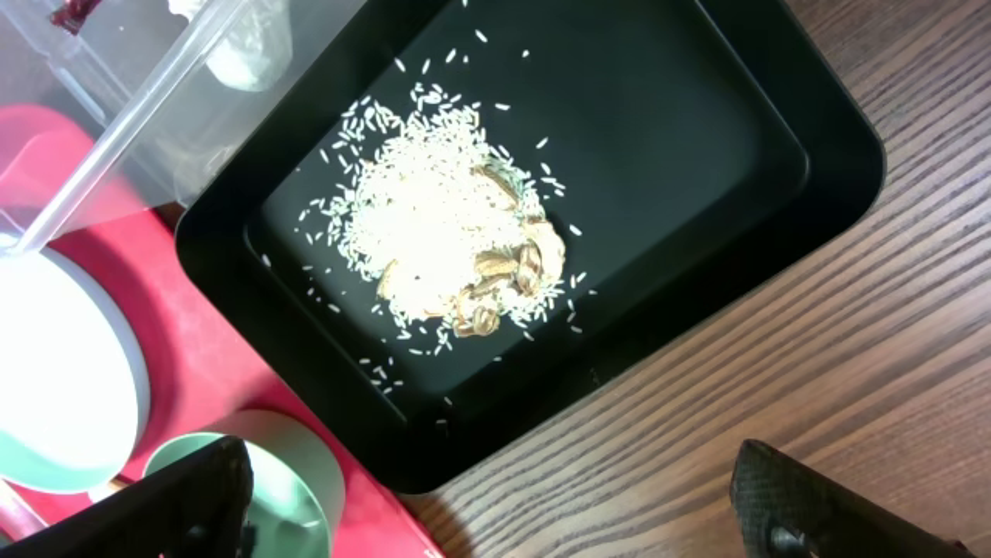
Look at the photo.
Q1. Gripper-to-black tray at 744,140 alignment offset, please. I need it in cm. Return JSON. Positive means right and down.
A1. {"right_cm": 11.2, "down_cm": -3.5}

Q2. if the hand moves 7.5 cm straight ahead, does it still fall short of the black tray at 744,140
Return JSON.
A2. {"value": true}

